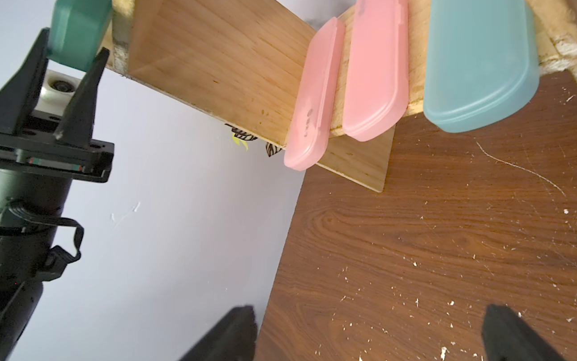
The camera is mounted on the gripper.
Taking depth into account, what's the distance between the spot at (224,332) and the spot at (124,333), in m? 0.801 metres
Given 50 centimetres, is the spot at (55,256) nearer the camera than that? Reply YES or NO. YES
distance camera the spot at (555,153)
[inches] 11.6 inches
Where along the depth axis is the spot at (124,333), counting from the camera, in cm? 78.4 centimetres
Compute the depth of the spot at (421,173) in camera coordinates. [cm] 47.9 centimetres
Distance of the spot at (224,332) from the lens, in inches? 3.9 inches
